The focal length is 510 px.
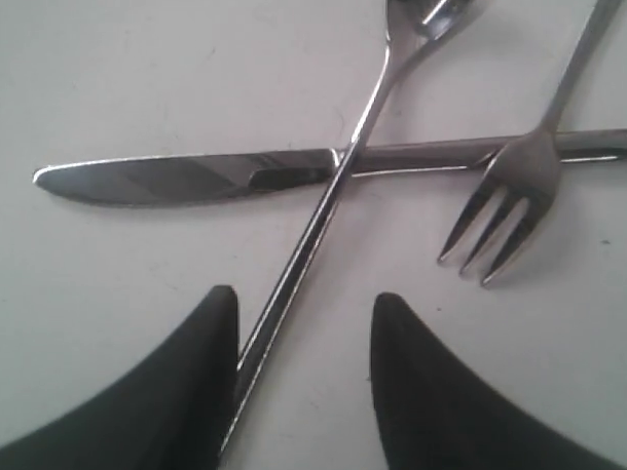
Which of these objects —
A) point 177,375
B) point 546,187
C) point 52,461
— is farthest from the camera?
point 546,187

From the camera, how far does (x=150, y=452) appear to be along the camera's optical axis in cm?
6.5

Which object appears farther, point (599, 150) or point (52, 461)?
point (599, 150)

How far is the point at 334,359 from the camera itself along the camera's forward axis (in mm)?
178

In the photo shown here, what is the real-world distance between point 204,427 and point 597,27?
183mm

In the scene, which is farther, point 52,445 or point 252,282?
point 252,282

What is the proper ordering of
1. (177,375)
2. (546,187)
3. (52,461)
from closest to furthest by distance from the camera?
(52,461) → (177,375) → (546,187)

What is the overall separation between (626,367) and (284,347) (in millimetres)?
118

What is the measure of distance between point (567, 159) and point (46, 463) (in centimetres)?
17.5

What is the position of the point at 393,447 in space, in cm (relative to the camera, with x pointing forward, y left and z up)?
(10.1, -1.5, -4.1)

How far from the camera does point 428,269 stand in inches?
6.98

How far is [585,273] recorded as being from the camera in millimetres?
178

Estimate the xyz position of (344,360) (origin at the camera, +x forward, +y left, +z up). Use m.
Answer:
(0.177, -0.011, -0.043)

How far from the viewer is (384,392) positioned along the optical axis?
0.107 m

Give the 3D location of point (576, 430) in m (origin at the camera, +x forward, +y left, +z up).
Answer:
(0.179, -0.090, -0.067)

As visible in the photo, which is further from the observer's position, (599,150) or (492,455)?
(599,150)

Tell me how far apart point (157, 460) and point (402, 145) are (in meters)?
0.137

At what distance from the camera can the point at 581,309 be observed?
0.179 meters

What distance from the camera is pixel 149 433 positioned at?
0.070 metres

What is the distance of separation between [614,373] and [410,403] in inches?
5.00

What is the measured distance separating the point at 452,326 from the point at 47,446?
0.138m

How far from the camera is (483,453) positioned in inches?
2.66

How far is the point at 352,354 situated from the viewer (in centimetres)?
17.7
